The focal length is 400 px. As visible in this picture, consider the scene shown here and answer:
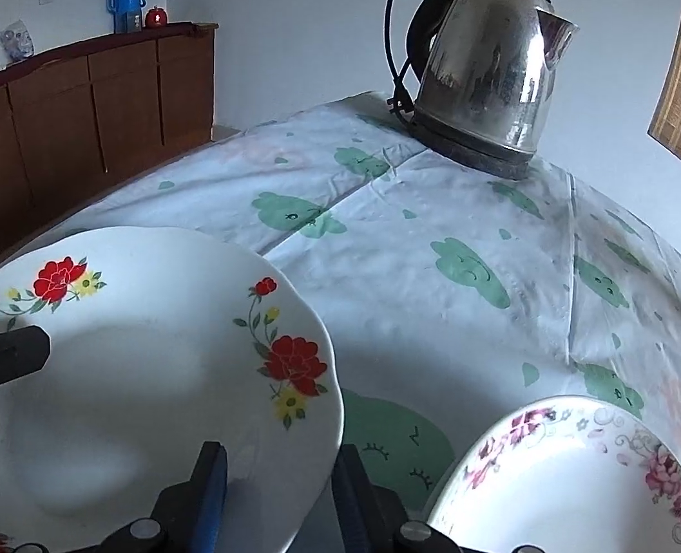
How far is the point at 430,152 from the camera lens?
16.39 inches

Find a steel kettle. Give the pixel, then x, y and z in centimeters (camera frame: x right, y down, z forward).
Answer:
(484,82), at (16.5, -22.0, 38.3)

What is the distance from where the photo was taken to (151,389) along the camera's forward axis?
0.142m

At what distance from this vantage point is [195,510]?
72 millimetres

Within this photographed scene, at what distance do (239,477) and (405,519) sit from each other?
64 mm

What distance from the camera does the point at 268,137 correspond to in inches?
14.19

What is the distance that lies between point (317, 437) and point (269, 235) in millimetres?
147

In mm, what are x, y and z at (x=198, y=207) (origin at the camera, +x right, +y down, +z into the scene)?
(-91, -48, 248)

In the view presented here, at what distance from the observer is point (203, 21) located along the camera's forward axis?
73.59 inches

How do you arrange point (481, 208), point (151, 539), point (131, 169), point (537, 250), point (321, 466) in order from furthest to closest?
point (131, 169) → point (481, 208) → point (537, 250) → point (321, 466) → point (151, 539)

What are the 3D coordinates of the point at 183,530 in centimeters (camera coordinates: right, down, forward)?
(-3.2, 5.2, 6.5)

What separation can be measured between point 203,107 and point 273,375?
92.96 inches

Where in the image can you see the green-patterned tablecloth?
[465, 257]

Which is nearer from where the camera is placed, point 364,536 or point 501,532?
point 364,536

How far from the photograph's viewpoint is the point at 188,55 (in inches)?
70.73

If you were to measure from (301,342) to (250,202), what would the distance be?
14.9 centimetres

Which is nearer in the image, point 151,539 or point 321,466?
point 151,539

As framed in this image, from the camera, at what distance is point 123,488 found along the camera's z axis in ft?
0.363

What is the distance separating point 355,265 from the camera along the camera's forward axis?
0.229 m
